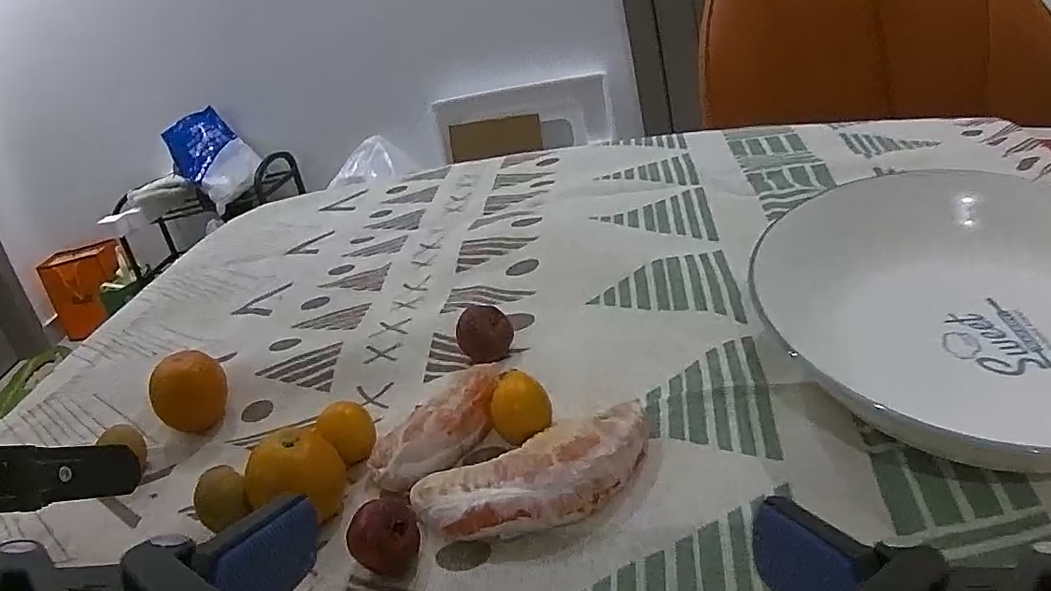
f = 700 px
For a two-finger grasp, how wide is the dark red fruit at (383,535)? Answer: approximately 24 mm
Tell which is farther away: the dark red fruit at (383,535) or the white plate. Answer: the white plate
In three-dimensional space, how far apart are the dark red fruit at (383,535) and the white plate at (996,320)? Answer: approximately 259 mm
